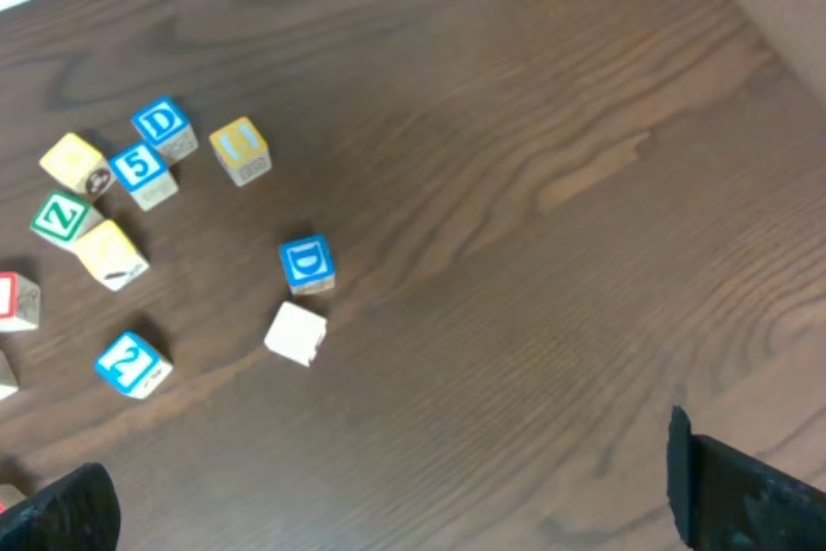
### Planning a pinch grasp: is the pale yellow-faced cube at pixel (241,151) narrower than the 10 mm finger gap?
no

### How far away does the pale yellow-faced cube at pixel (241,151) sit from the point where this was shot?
~39.0 cm

